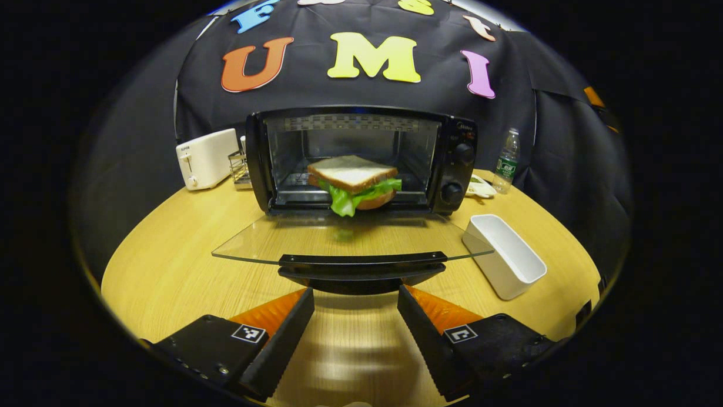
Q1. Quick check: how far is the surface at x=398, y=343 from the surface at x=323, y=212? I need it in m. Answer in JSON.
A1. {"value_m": 0.217}

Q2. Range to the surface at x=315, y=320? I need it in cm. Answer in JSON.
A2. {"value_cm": 14.0}

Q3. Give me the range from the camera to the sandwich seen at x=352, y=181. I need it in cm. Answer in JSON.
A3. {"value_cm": 22.5}

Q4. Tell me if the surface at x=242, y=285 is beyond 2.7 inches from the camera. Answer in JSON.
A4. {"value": true}

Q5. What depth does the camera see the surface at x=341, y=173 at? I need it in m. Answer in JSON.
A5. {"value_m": 0.245}

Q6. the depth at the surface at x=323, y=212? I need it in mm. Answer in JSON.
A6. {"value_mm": 271}

